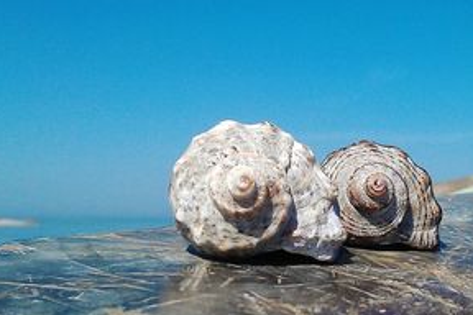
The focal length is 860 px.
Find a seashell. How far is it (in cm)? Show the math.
Position in the image: (253, 194)
Edges: (173, 168), (340, 223)
Apparent span = sqrt((340 - 173)^2 + (223 - 168)^2) = 176 px
Physical span: about 6.2 cm
Distance = focal length * physical span / apparent span = 860 * 6.2 / 176 = 30.3 cm
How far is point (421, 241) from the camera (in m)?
0.357
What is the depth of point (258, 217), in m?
0.298
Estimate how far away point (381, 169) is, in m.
0.347
